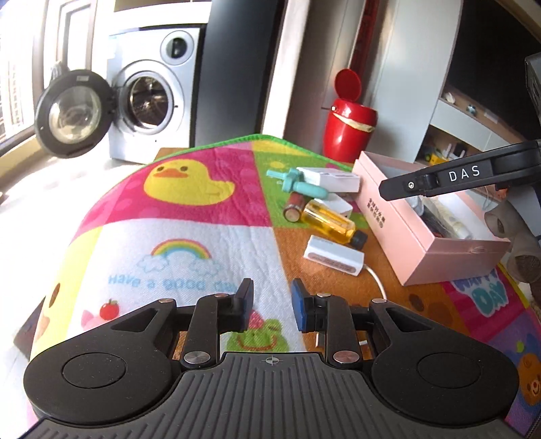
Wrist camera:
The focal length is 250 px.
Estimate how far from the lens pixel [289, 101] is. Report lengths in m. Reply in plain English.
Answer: 1.082 metres.
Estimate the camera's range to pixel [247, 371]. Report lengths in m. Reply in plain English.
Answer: Roughly 0.056 metres.
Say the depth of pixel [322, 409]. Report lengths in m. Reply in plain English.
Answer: Roughly 0.043 metres from the viewpoint.
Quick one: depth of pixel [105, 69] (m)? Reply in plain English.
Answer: It's about 1.013 metres away.
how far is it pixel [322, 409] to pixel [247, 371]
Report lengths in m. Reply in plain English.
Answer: Straight line: 0.022 metres.
